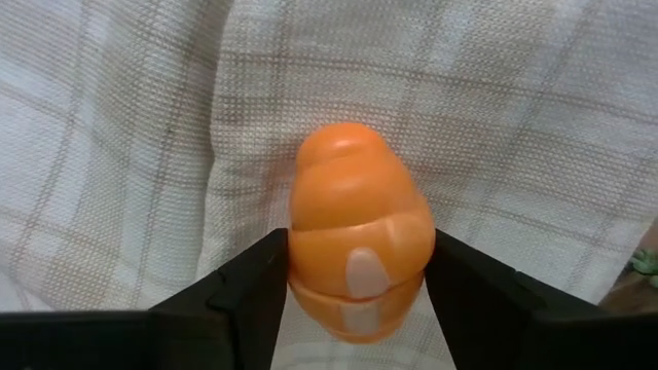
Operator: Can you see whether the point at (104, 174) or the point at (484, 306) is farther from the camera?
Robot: the point at (104, 174)
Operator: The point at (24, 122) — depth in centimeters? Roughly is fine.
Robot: 11 centimeters
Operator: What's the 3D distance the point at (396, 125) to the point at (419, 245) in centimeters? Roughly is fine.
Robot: 4 centimeters
